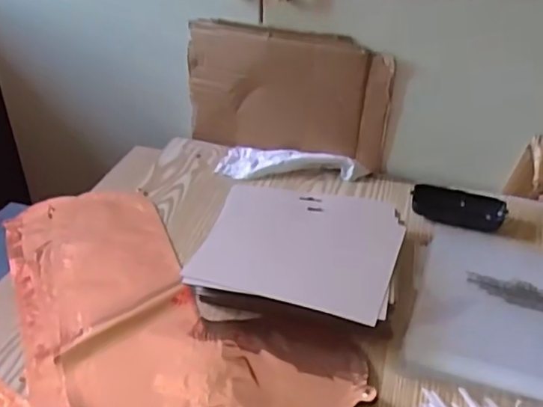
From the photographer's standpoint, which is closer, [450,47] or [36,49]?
[450,47]

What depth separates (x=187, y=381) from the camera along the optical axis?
0.49 metres

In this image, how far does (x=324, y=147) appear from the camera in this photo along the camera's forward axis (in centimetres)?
82.3

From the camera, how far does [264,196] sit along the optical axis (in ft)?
2.21

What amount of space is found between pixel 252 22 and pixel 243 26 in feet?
0.05

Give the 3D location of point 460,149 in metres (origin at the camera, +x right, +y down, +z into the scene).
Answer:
(0.261, -0.075, 0.787)

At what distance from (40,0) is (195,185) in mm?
534

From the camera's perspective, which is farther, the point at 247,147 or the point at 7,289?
the point at 247,147

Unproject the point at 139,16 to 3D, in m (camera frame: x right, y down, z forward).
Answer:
(-0.274, -0.390, 1.184)

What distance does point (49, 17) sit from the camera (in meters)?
1.05

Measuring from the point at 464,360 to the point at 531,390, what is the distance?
0.06 m

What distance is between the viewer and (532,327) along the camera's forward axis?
0.55 metres

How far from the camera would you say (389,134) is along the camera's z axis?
77.9 centimetres

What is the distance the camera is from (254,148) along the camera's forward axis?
33.10 inches

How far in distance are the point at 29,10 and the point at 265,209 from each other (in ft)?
2.18

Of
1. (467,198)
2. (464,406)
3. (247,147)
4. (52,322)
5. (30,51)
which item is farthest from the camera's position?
(30,51)

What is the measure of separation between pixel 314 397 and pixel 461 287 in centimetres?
21.2

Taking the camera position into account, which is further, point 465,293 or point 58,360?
point 465,293

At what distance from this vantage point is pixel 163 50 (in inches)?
48.97

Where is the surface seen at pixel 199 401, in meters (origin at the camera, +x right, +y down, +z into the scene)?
(-0.059, 0.163, 0.469)

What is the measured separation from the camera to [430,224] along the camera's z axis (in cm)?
69.3

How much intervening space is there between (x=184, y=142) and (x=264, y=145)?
0.408 ft

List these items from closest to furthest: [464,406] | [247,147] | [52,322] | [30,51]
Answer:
[464,406] < [52,322] < [247,147] < [30,51]
